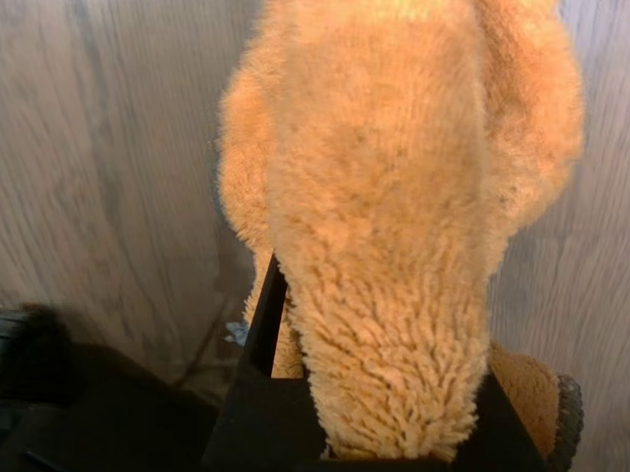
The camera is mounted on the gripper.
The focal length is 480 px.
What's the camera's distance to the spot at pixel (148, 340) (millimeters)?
549

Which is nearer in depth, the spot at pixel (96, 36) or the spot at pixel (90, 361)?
spot at pixel (96, 36)

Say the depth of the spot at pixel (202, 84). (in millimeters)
434

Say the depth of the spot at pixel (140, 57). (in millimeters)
426

